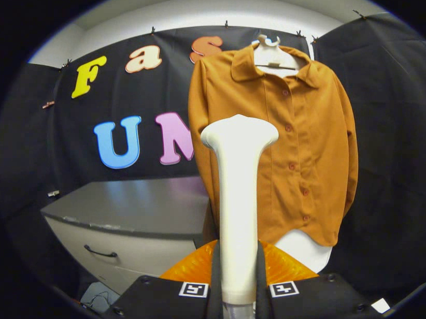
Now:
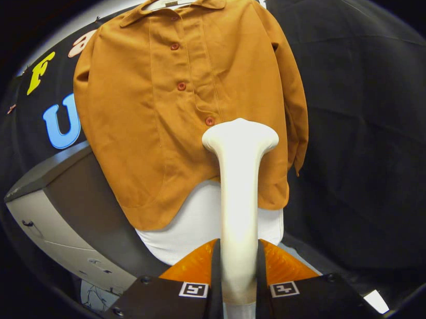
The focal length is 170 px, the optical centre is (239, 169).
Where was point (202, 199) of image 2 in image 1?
[286, 240]
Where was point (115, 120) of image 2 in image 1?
hidden
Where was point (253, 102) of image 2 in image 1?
[332, 177]
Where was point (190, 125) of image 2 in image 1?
[294, 192]
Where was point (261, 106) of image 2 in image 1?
[335, 180]
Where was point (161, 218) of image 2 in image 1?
hidden
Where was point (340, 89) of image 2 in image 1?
[376, 151]
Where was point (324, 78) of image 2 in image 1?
[364, 139]
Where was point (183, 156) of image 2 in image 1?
[284, 212]
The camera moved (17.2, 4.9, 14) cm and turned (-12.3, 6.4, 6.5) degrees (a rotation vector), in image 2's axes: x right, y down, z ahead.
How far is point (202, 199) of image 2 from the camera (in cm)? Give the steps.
Match in image 1: (286, 240)
Lens distortion: too large to triangulate
Depth ≈ 32.2 cm
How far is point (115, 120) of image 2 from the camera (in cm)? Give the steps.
Match in image 1: hidden, so can't triangulate
Depth ≈ 22.9 cm
